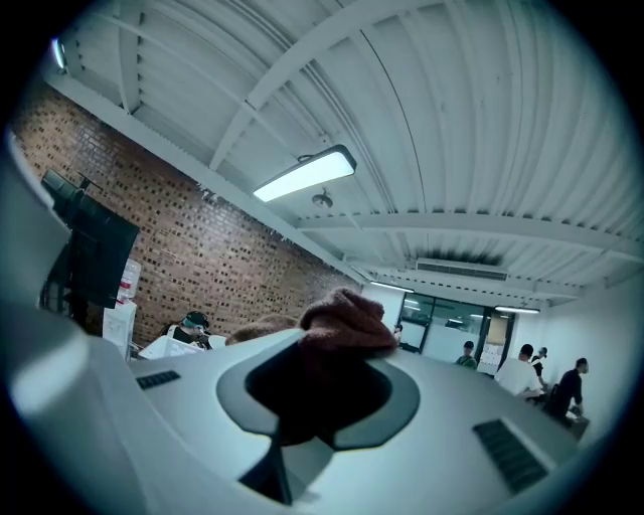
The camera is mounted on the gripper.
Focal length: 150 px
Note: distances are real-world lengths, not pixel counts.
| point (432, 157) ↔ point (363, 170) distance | 2 ft |
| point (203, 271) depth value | 5 ft |
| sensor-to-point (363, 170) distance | 4 ft |
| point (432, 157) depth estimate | 3 ft |
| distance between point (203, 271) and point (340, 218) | 6 ft |
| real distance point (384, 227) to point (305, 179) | 4 ft |
